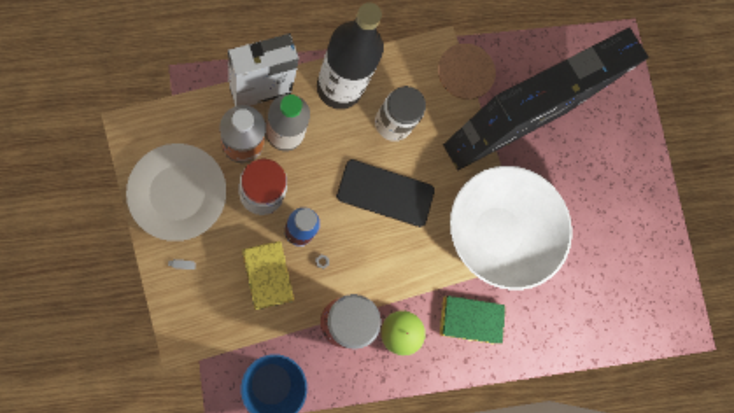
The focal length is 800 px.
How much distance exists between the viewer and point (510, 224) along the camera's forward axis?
1280 mm

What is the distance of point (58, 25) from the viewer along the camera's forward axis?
2006 millimetres

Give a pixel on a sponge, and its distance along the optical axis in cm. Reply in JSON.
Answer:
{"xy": [267, 275], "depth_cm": 117.3}

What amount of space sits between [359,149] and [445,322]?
0.972 ft

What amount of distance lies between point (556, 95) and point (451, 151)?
0.26 meters

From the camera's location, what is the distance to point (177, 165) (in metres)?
1.21

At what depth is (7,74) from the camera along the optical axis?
196.6cm

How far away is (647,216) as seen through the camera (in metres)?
1.32

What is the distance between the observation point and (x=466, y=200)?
1.25 m

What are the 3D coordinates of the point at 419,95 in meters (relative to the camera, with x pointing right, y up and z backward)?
(0.078, 0.165, -1.178)

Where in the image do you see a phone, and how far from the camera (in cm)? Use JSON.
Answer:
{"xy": [386, 193], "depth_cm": 125.2}

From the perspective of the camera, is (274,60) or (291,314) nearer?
(274,60)

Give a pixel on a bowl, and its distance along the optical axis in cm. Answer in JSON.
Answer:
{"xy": [510, 228], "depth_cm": 127.9}

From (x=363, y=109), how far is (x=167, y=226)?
0.36 m

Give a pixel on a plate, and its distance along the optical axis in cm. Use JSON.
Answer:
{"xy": [176, 191], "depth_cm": 120.5}

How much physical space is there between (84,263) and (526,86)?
4.264 ft

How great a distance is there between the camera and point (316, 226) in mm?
1131

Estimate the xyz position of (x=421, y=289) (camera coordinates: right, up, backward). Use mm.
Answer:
(83, -126, -1245)

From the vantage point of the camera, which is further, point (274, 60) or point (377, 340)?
point (377, 340)

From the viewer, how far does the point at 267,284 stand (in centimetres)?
117.1
